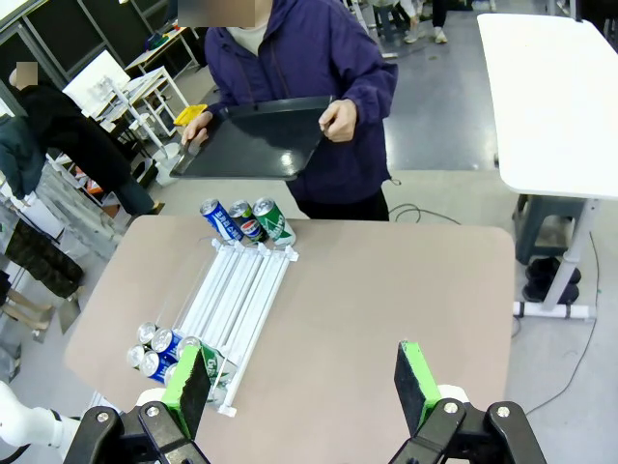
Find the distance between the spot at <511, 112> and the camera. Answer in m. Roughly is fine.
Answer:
Estimated at 0.83 m.
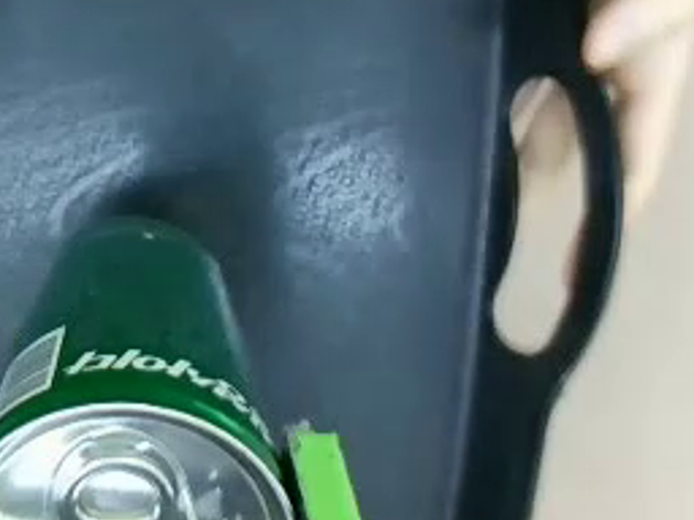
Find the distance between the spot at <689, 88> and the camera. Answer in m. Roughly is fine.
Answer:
Estimated at 0.51 m.
